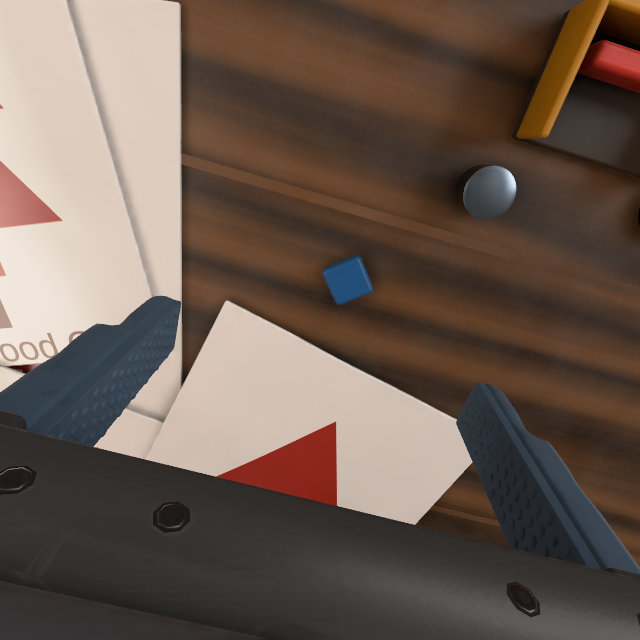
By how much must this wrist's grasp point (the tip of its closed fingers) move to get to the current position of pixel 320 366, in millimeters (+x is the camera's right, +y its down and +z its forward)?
(-2, 16, 130)

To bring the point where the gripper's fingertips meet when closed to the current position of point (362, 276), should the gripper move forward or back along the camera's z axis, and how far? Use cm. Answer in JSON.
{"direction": "forward", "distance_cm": 10.1}

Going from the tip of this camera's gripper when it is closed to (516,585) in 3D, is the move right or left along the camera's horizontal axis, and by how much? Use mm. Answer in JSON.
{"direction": "right", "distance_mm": 26}

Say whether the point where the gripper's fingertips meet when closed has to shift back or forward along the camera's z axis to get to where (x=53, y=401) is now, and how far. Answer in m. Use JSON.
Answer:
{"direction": "back", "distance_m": 0.068}

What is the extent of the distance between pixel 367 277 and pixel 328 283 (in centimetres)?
2.5

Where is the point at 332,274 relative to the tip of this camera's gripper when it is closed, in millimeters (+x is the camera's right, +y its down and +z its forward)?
(6, -45, 101)

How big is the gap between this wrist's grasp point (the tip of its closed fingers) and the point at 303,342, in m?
0.13

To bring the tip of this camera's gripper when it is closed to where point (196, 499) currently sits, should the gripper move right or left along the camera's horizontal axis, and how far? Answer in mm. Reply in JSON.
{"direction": "left", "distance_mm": 20}

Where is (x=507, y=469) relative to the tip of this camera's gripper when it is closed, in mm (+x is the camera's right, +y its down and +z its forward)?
(53, 27, -33)

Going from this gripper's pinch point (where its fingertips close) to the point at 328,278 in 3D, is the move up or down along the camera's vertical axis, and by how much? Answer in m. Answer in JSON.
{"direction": "up", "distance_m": 0.043}

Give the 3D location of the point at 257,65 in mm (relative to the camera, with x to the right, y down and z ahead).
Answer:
(-34, -136, 218)

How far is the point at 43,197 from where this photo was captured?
244 mm

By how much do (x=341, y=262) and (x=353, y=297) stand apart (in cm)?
2.4

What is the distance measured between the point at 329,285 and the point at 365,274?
0.02 meters

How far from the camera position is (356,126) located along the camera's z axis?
22.8cm

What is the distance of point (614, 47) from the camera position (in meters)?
0.18

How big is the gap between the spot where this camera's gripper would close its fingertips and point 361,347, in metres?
0.13

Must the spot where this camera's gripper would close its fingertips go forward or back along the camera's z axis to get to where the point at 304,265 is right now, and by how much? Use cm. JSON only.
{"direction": "forward", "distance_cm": 10.8}

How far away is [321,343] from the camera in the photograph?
28.1 cm

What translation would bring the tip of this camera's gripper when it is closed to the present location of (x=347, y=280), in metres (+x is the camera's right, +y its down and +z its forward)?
(0.015, -0.041, 0.102)
